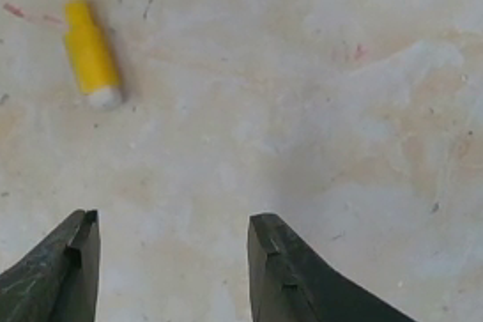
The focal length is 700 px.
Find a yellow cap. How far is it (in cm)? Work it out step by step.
Location: (92, 62)
Endpoints: (72, 1), (101, 89)
Size in the image = sqrt((101 - 72)**2 + (89 - 1)**2) = 93 px
Physical size ~ 3.5 cm
Distance = focal length * physical size / size in the image = 700 * 3.5 / 93 = 26.3 cm
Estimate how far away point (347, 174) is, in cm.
23.9
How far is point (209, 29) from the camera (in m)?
0.251
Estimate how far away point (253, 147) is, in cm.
24.8
